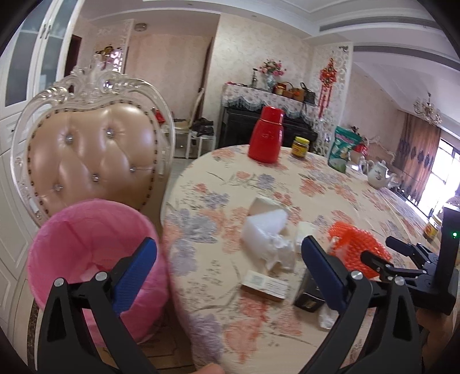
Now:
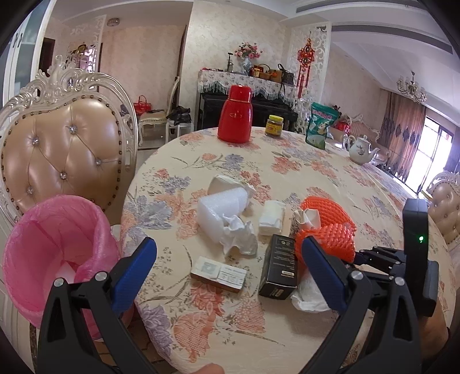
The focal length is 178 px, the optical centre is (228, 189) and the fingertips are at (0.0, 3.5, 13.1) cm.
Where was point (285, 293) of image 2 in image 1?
[316, 306]
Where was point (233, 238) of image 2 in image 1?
[275, 255]
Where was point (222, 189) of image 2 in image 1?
[265, 209]
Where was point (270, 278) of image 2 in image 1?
[307, 290]
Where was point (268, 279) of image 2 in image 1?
[305, 290]
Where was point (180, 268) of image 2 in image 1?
[228, 280]
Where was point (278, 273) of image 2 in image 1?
[313, 287]
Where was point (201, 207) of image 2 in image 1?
[249, 226]
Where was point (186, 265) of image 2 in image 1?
[234, 278]
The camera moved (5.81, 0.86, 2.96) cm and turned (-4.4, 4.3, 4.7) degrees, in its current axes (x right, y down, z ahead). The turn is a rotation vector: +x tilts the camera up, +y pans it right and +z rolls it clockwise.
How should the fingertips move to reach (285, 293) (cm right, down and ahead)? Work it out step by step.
In image 1: (316, 306)
Lens distortion: too large to triangulate
Depth ≈ 18.1 cm
Right of the camera ≈ 6.9 cm
Down from the camera ≈ 12.7 cm
Offset = (right, down, depth) - fingertips = (6.9, 12.7, 18.1) - (0.0, 3.5, 13.1) = (6.9, 9.2, 5.0) cm
Would the fingertips close on that exact spot? no
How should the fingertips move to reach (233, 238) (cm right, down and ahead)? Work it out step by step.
In image 1: (275, 255)
Lens distortion: too large to triangulate
Depth ≈ 24.0 cm
Right of the camera ≈ 0.6 cm
Down from the camera ≈ 6.8 cm
Offset = (right, down, depth) - fingertips = (0.6, 6.8, 24.0) - (0.0, 3.5, 13.1) = (0.6, 3.3, 10.9) cm
Would the fingertips close on that exact spot? no
